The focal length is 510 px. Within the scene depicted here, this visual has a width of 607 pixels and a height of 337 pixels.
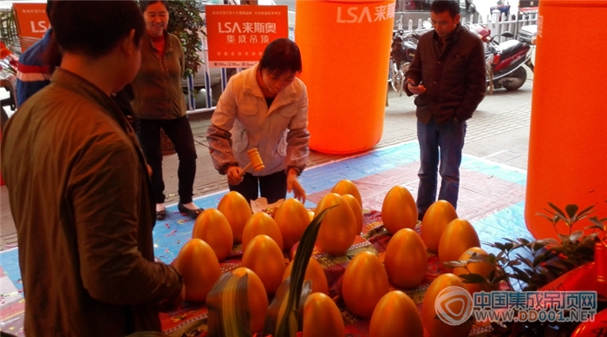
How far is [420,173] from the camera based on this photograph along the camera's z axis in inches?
123

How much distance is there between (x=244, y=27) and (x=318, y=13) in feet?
2.34

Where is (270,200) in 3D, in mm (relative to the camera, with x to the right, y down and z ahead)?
(-160, 156, 2506)

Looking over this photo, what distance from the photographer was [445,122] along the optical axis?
283 cm

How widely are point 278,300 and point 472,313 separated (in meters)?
0.43

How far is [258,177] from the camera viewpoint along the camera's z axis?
250cm

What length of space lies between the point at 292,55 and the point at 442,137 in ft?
4.52

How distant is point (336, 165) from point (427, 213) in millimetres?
2643

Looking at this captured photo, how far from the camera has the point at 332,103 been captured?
4305mm

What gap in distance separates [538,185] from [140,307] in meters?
2.14

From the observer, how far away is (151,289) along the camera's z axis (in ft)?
3.22

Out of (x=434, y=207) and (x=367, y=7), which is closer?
(x=434, y=207)

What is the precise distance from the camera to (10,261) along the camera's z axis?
259 cm

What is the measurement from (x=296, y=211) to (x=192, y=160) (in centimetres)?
174

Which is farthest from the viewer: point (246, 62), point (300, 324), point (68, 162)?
point (246, 62)

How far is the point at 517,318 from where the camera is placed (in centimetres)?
95

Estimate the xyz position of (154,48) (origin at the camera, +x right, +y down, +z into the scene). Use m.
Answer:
(-0.84, -0.68, 2.88)

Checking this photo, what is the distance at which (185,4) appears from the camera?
3.98 metres

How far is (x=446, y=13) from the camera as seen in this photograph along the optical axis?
8.78 ft

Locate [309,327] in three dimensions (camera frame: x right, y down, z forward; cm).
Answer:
(1, 34, 107)

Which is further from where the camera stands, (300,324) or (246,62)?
(246,62)

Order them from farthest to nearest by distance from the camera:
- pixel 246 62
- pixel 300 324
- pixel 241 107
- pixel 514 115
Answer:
pixel 514 115, pixel 246 62, pixel 241 107, pixel 300 324

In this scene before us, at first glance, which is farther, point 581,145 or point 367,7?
point 367,7
